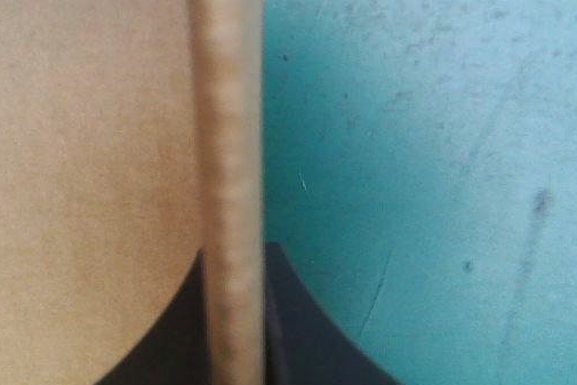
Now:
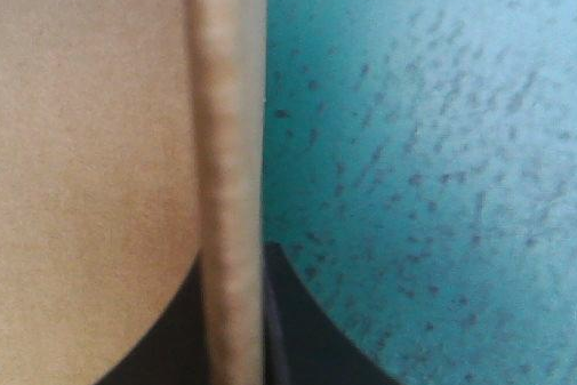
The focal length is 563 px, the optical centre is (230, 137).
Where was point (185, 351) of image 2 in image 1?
on the gripper
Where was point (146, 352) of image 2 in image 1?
on the gripper
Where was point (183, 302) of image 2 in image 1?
on the gripper
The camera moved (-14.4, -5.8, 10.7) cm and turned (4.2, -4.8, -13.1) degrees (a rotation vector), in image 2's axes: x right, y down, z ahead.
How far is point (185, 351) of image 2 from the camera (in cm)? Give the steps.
In image 1: it moves with the camera, so can't triangulate
Depth ≈ 7.9 cm
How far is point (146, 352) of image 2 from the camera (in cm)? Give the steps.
In image 1: it moves with the camera, so can't triangulate
Depth ≈ 8.0 cm
